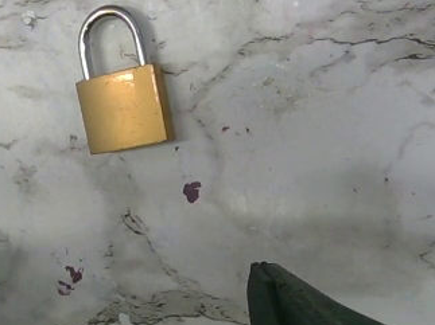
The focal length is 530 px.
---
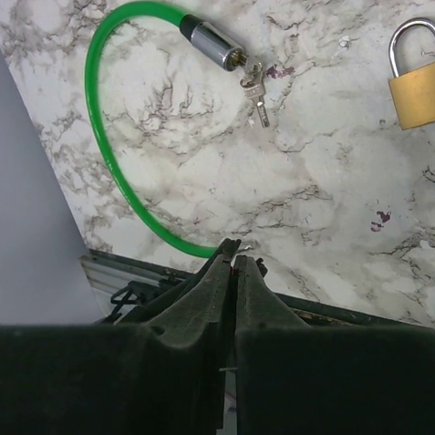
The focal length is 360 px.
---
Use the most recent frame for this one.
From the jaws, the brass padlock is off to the right as seen in the photo.
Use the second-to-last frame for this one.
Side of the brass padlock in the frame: left.
